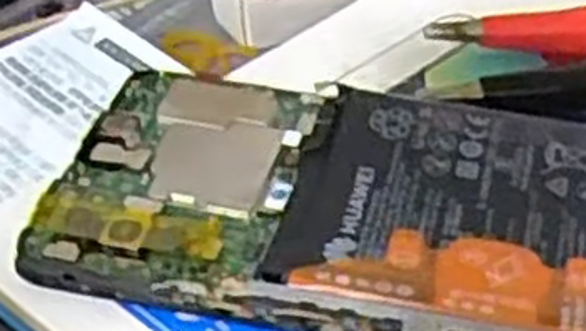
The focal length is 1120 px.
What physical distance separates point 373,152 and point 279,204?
0.024 metres

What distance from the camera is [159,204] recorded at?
0.809 feet

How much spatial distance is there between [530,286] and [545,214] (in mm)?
21

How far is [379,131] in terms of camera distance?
25.8 cm

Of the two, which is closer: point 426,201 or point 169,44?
point 426,201

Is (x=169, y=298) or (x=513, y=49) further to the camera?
(x=513, y=49)

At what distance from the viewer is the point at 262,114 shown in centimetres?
27.1

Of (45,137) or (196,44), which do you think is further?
(196,44)

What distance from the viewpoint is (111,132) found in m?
0.269

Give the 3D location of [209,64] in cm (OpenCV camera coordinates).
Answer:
(-2.3, -2.8, 31.6)

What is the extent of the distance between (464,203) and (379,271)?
0.088 feet

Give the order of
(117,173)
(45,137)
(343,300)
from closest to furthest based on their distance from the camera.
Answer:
(343,300), (117,173), (45,137)

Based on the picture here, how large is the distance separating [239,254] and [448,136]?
0.056 m

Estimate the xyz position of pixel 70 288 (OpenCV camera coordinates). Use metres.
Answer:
(-0.045, 0.025, 0.236)

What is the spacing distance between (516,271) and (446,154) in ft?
0.122

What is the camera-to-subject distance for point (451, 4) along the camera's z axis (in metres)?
0.327

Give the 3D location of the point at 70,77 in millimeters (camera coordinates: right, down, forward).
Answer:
(-58, -23, 303)

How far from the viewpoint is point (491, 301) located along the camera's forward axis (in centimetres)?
22.1

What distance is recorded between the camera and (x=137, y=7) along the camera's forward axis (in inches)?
13.50

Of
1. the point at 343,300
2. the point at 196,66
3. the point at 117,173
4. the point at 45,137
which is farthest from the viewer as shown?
the point at 196,66

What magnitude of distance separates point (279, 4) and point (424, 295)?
0.122m

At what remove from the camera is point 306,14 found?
0.323 meters

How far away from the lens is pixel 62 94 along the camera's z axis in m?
0.298
